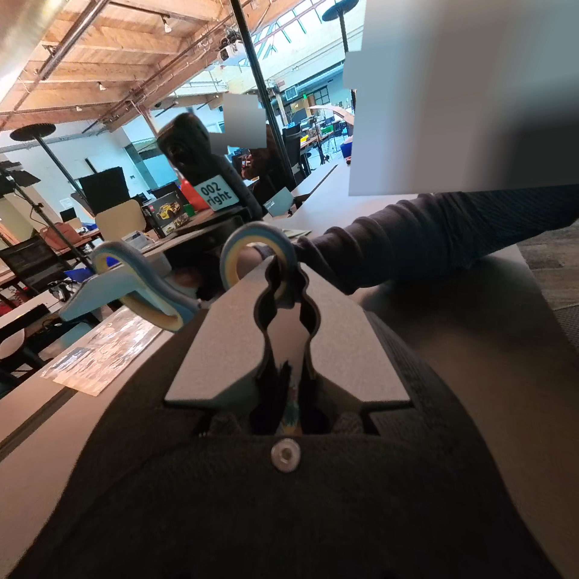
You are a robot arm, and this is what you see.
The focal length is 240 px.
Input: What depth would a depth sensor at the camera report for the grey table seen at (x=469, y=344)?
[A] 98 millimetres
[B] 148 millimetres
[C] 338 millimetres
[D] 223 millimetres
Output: D
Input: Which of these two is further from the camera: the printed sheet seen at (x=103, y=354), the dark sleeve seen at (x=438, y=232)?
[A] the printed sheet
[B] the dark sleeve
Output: A
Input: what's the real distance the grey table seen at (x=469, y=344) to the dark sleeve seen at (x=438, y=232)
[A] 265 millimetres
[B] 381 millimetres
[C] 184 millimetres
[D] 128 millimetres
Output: D
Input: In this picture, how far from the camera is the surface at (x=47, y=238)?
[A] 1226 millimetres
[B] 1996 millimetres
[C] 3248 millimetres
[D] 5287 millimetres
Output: C
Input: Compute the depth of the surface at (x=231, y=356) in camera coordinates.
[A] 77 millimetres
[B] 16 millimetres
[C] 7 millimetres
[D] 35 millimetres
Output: A
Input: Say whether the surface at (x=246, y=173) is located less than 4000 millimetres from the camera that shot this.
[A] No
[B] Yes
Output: B
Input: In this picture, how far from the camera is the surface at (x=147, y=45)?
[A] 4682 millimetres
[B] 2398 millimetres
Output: A
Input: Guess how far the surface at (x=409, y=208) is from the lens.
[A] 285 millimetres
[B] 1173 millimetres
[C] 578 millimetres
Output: A
